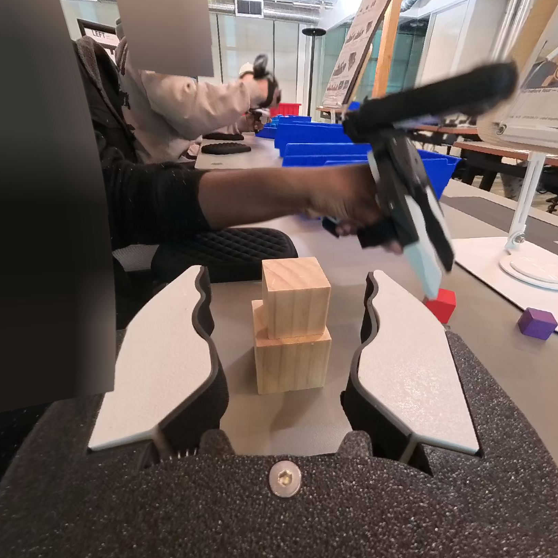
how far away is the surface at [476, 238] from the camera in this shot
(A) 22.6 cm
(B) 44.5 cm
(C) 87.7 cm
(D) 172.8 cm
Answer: B
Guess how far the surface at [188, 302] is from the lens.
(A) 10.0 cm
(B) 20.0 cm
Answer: A
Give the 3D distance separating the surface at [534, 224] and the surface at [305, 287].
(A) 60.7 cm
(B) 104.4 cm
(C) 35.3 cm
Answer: A
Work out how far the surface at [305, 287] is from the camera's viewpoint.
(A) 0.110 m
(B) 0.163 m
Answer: B
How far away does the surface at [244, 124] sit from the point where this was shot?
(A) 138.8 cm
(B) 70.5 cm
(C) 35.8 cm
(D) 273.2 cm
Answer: A
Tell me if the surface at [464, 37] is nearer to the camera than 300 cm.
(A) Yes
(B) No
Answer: B
